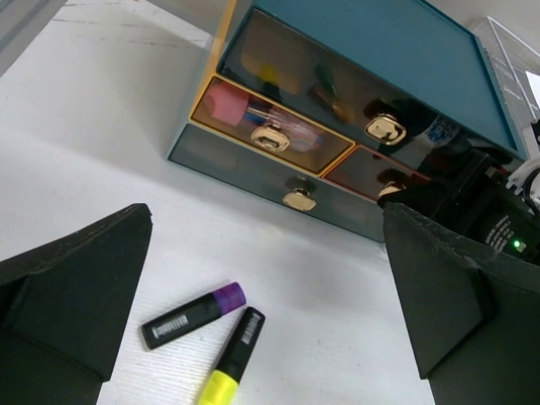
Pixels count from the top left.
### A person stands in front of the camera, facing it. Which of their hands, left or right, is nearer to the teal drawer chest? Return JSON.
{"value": "left"}

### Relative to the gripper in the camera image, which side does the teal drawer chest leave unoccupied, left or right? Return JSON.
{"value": "left"}

